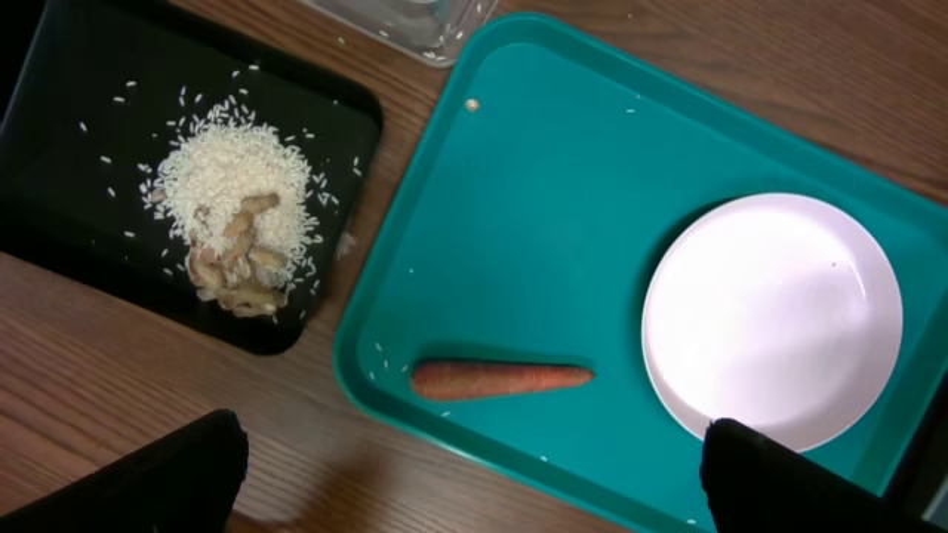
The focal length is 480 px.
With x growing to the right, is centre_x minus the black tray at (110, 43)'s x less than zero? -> no
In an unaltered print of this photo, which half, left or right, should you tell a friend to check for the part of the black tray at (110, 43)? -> left
